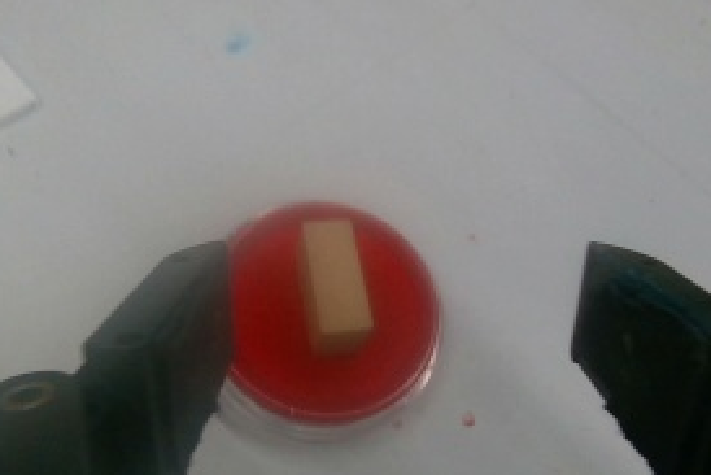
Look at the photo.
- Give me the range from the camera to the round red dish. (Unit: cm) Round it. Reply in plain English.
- The range from the camera to the round red dish is 17 centimetres.
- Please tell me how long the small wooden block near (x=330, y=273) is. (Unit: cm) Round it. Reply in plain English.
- The real-world length of the small wooden block near (x=330, y=273) comes to approximately 4 centimetres.
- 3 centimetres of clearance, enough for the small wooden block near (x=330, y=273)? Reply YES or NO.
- YES
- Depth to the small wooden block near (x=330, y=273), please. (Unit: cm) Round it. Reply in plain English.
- In camera coordinates, the small wooden block near (x=330, y=273) has a depth of 16 centimetres.
